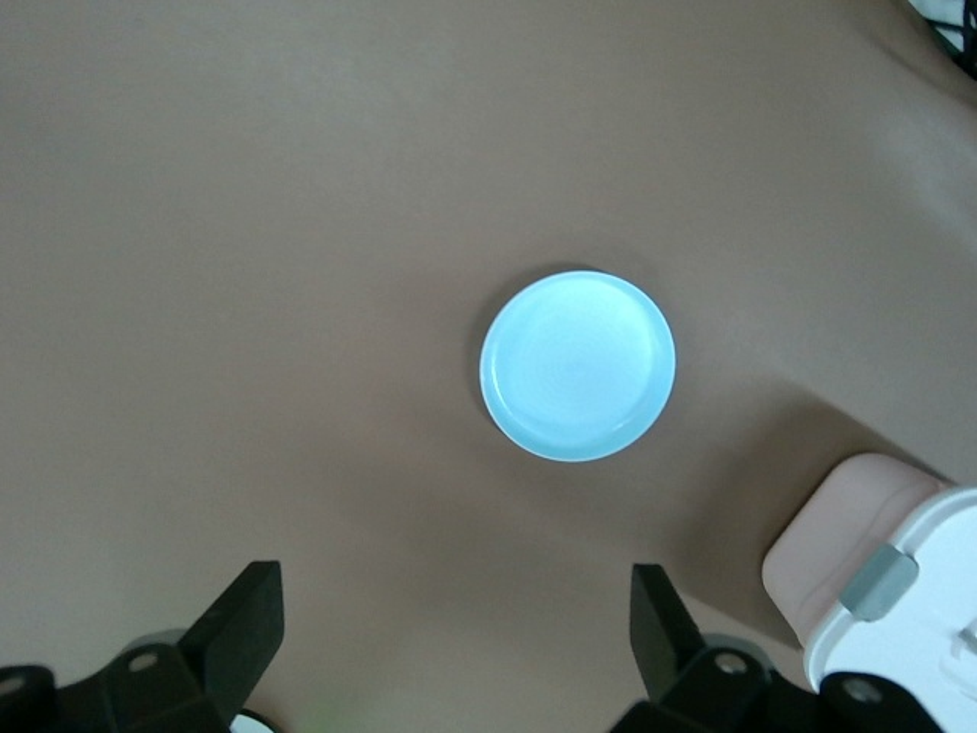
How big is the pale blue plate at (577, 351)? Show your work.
True size: about 18.7 cm
Opposite edges: (507, 436), (647, 297)
Apparent size = sqrt((647 - 507)^2 + (436 - 297)^2) = 197 px
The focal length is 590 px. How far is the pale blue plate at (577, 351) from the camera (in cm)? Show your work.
Depth = focal length * true size / apparent size = 590 * 18.7 / 197 = 56.0 cm
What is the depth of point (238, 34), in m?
0.480
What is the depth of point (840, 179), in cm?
54.7
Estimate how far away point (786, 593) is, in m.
0.590
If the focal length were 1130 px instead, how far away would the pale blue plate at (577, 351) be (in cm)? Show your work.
Depth = focal length * true size / apparent size = 1130 * 18.7 / 197 = 107.3 cm
